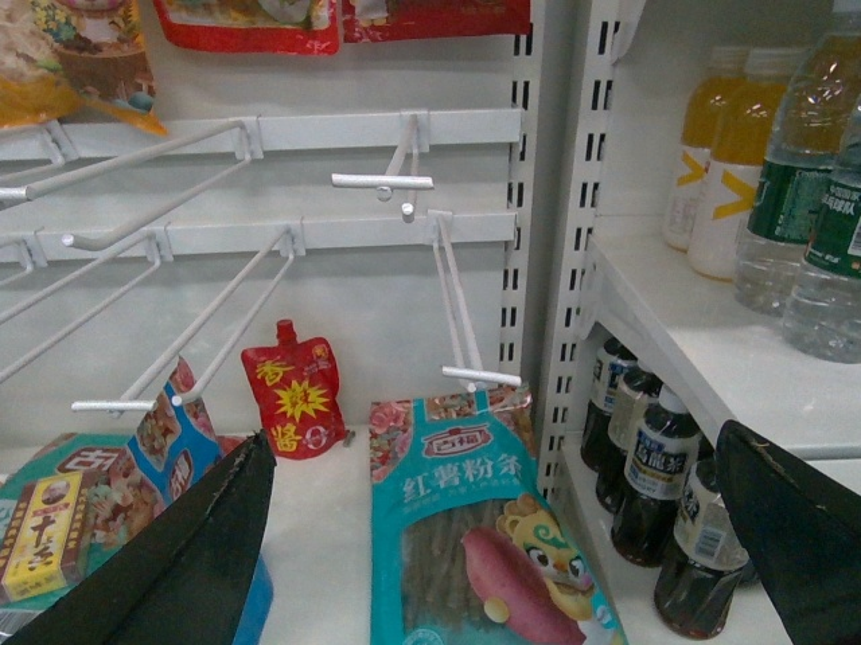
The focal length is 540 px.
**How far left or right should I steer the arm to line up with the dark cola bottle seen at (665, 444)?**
196 millimeters to the right, approximately.

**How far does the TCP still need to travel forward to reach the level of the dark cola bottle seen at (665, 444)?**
The dark cola bottle seen at (665, 444) is 293 millimeters ahead.

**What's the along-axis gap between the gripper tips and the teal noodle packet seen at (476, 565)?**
215 millimeters or so.

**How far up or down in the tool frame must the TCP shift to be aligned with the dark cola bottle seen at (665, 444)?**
The up/down move of the end effector in its own frame that lines it up with the dark cola bottle seen at (665, 444) is 262 millimeters down.

